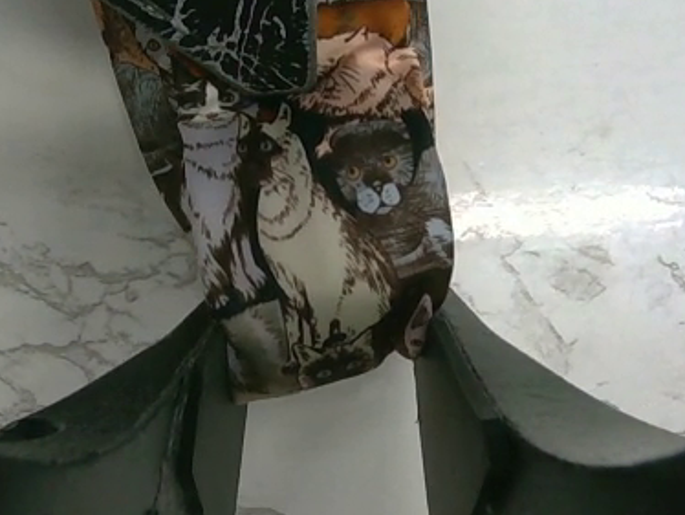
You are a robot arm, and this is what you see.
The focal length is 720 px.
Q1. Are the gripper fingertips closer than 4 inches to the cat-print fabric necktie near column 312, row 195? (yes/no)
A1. Yes.

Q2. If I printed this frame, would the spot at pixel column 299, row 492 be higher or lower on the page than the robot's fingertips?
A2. Lower.

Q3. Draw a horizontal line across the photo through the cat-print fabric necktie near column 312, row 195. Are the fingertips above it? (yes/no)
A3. No.

